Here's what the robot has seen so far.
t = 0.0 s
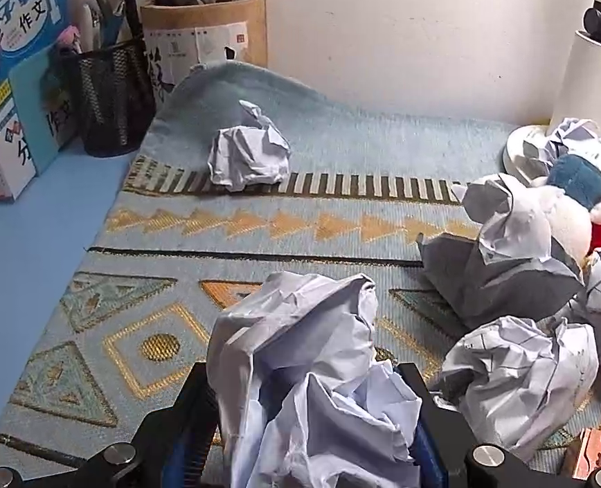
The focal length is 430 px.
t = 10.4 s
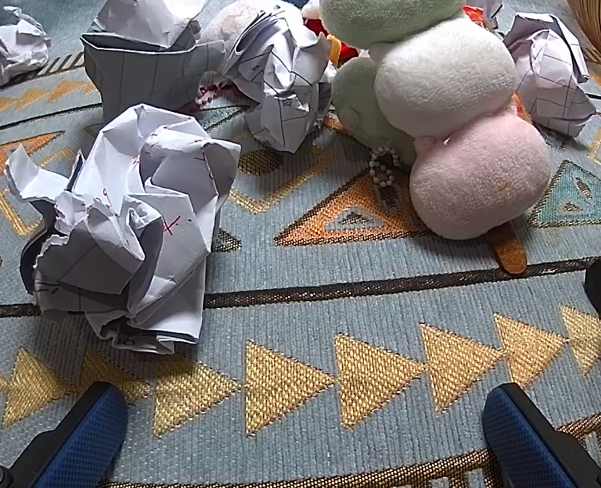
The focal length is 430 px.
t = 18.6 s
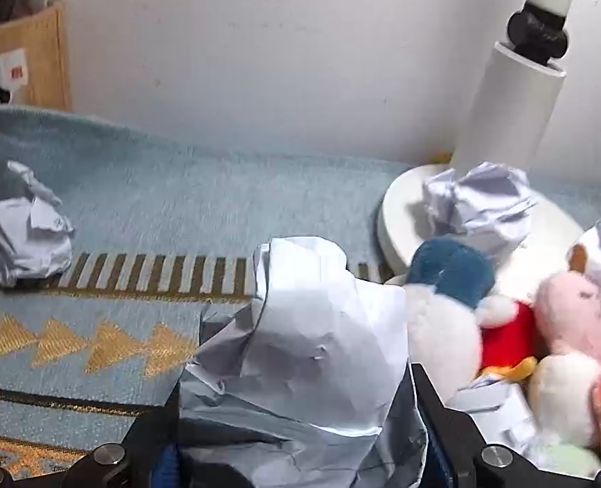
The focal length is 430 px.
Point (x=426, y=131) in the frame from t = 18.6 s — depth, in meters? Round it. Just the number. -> 0.24
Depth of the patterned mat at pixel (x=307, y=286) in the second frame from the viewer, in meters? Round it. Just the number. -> 0.13
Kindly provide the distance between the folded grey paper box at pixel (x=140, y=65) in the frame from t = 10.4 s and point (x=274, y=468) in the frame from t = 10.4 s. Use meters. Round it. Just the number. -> 0.14
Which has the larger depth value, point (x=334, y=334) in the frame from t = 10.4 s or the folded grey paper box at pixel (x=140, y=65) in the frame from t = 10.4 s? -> folded grey paper box at pixel (x=140, y=65) in the frame from t = 10.4 s
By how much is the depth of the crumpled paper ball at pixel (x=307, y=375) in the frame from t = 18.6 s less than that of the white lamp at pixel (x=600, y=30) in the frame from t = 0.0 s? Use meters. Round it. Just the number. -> 0.15
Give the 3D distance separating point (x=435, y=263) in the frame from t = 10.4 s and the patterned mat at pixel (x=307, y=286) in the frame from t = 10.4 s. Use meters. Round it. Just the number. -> 0.04
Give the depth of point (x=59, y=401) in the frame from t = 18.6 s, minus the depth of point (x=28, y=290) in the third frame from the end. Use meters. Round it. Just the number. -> -0.12
